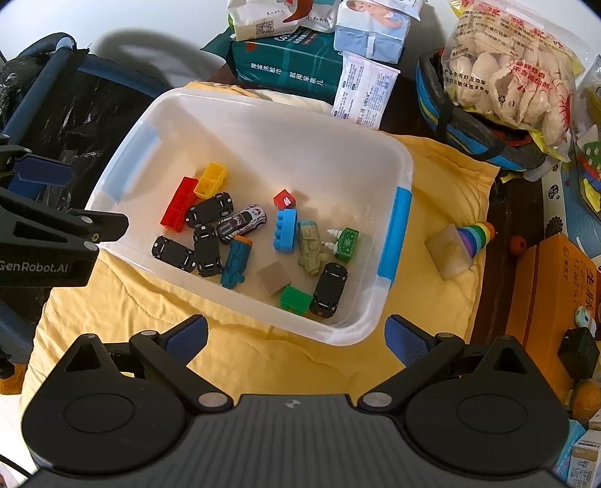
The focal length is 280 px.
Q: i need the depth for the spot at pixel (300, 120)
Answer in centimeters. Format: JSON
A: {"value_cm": 24.4}
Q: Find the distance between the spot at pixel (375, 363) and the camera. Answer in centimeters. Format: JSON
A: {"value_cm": 29.8}
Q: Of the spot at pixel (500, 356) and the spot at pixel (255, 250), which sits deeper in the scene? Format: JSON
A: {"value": "spot at pixel (255, 250)"}
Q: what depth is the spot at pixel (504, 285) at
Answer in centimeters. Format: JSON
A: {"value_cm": 34.8}
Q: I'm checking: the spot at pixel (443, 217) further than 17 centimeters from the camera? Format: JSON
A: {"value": true}
